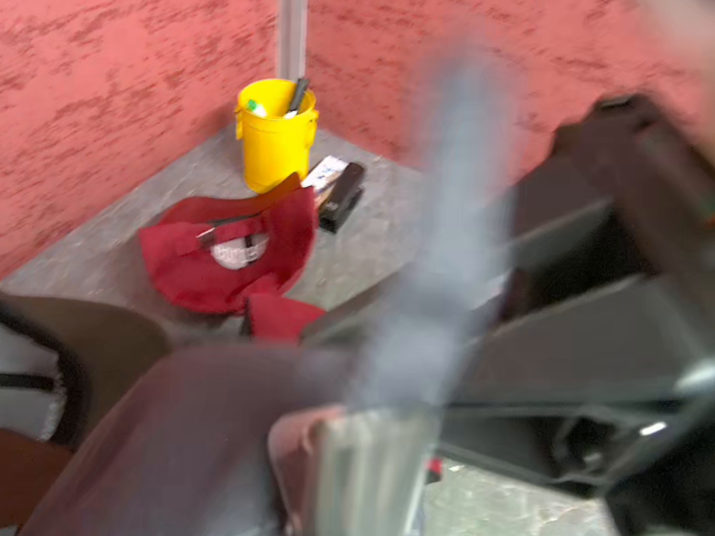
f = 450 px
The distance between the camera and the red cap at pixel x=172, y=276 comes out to 47.4 centimetres.
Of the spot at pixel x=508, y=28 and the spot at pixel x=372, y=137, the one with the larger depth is the spot at pixel x=372, y=137.
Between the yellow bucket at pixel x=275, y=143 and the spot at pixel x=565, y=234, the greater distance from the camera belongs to the yellow bucket at pixel x=275, y=143.
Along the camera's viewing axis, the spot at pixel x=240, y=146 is 71.2 centimetres out.
